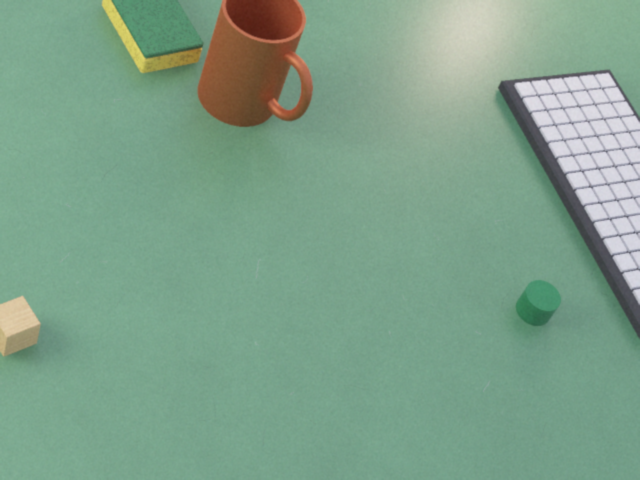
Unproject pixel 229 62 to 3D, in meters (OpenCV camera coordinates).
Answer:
(-0.077, -0.151, 1.177)

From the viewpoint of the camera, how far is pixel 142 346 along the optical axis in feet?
3.50

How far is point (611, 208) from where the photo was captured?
1.27m

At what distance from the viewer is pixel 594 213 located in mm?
1261

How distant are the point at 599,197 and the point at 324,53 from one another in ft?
0.96

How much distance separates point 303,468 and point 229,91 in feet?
1.14

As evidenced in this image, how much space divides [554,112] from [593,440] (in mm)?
350

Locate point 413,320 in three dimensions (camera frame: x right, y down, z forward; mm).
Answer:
(78, 67, 1152)

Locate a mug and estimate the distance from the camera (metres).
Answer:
(253,63), 1.169 metres

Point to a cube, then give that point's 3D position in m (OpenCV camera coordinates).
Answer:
(17, 326), at (-0.222, 0.064, 1.015)

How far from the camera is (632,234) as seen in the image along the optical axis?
49.50 inches

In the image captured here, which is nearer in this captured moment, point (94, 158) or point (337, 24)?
point (94, 158)

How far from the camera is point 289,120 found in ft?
3.97

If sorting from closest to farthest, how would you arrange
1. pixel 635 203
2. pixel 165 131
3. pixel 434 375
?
pixel 434 375, pixel 165 131, pixel 635 203

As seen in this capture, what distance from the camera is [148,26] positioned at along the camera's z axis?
1241 millimetres

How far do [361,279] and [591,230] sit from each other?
0.761 feet

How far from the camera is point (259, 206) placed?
1.18 m

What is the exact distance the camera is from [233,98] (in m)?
1.20

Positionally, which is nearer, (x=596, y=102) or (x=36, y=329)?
(x=36, y=329)
